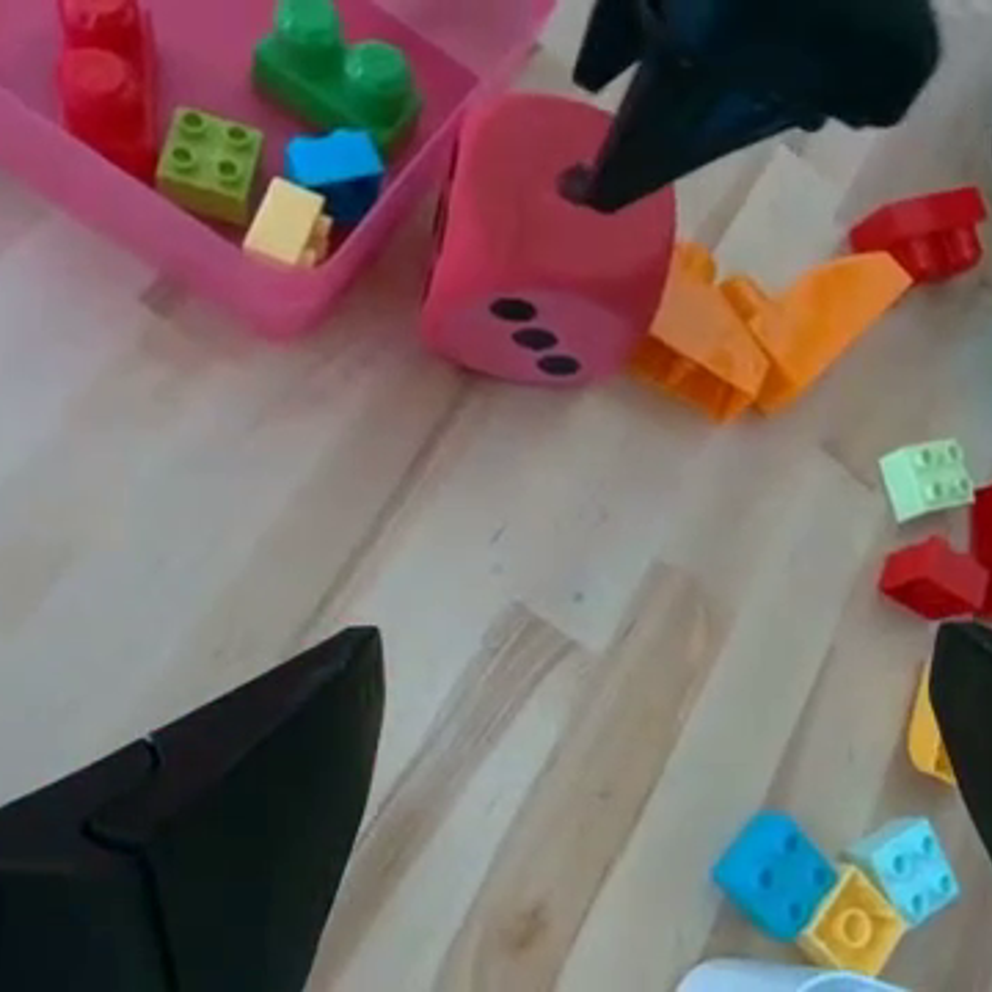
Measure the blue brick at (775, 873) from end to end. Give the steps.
Physical size: about 3.7 cm
Edge pixels: (738, 836), (814, 912)
Apparent size = sqrt((814 - 738)^2 + (912 - 836)^2) = 107 px
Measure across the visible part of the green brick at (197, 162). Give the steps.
Physical size: about 3.2 cm
Edge pixels: (162, 152), (252, 178)
Apparent size = sqrt((252 - 162)^2 + (178 - 152)^2) = 94 px
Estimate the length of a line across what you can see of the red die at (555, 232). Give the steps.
Physical size: about 10.4 cm
Edge pixels: (526, 382), (581, 107)
Apparent size = sqrt((581 - 526)^2 + (382 - 107)^2) = 280 px
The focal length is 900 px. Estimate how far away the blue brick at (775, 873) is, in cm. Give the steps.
Distance from the camera = focal length * physical size / apparent size = 900 * 3.7 / 107 = 31.1 cm
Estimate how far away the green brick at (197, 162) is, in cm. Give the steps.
Distance from the camera = focal length * physical size / apparent size = 900 * 3.2 / 94 = 30.6 cm
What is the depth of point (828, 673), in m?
0.38
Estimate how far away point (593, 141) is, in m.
0.32
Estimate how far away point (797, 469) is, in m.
0.41
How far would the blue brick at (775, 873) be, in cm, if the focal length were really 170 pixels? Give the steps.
Distance from the camera = focal length * physical size / apparent size = 170 * 3.7 / 107 = 5.9 cm
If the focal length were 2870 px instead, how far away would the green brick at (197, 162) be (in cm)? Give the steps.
Distance from the camera = focal length * physical size / apparent size = 2870 * 3.2 / 94 = 97.7 cm
